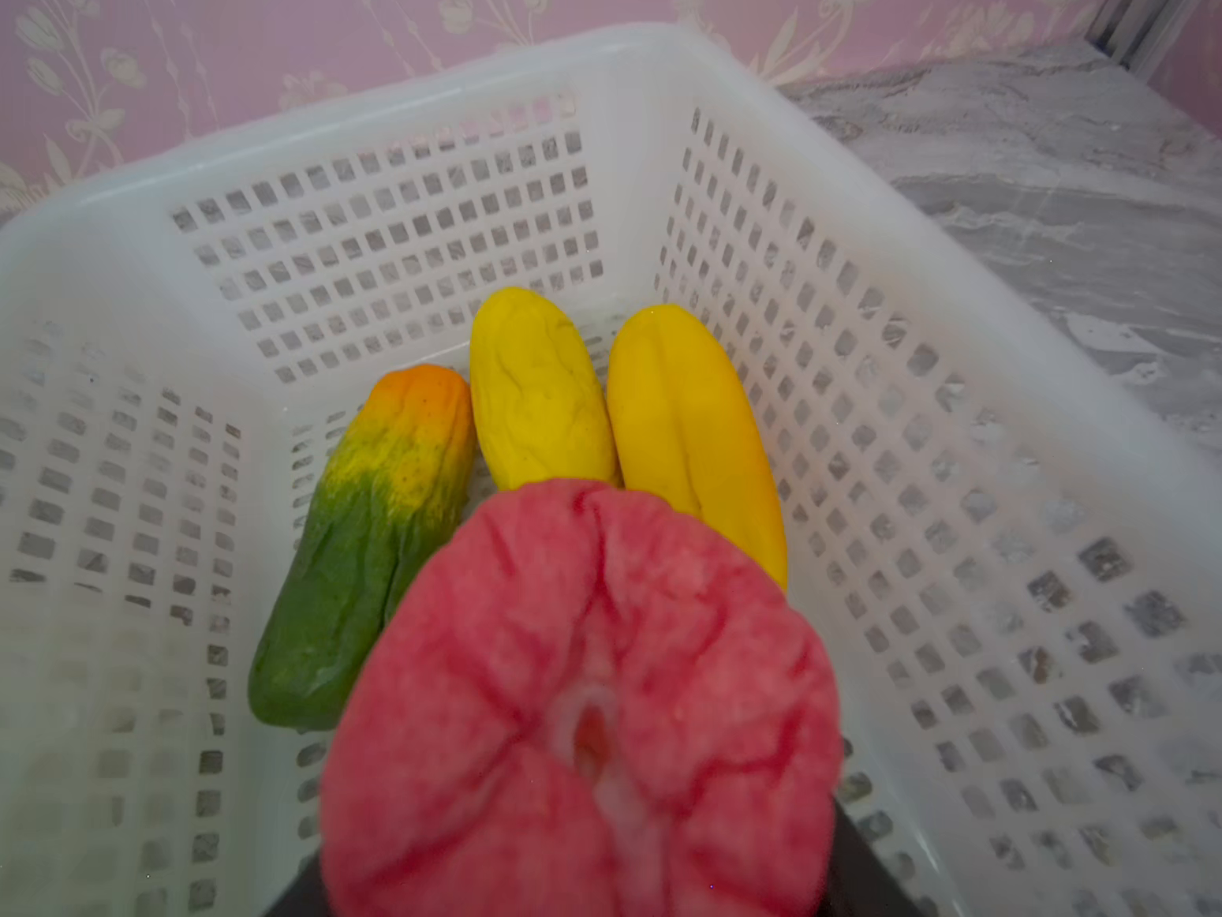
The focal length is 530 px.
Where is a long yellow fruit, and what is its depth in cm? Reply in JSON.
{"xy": [678, 409], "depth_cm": 17.4}
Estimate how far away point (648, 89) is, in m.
0.213
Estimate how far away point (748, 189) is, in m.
0.181
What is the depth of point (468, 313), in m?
0.258
